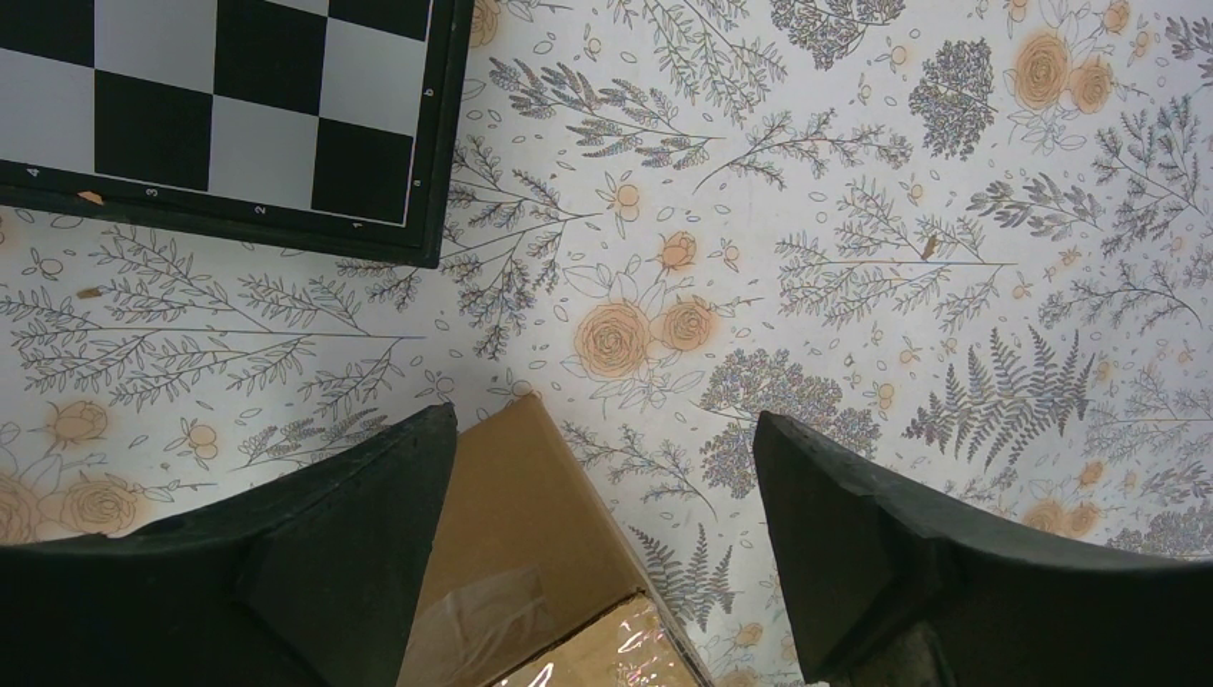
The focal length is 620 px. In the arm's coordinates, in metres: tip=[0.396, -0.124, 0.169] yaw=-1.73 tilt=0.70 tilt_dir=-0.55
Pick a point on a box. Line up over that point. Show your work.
Box: pixel (537, 590)
Spot straight below the gripper: (505, 316)
Gap right in the image ≈ -0.013 m, after correcting for the viewing angle (in raw pixels, the point is right of the landing spot)
Gap up in the image ≈ -0.055 m
Image right, in the arm's axes = (cos(yaw), sin(yaw)) = (cos(-1.73), sin(-1.73)) = (-0.159, -0.987)
Image up, in the arm's axes = (-sin(yaw), cos(yaw)) = (0.987, -0.159)
Move = gap right · image right + gap up · image up = -0.013 · (-0.159, -0.987) + (-0.055) · (0.987, -0.159) = (-0.052, 0.022) m
Target = tip + move = (0.396, -0.124) + (-0.052, 0.022) = (0.344, -0.102) m
Length of the move = √((-0.052)² + 0.022²) = 0.056 m
Lined up to begin with (within 0.02 m)? 0.056 ≥ 0.02, so no
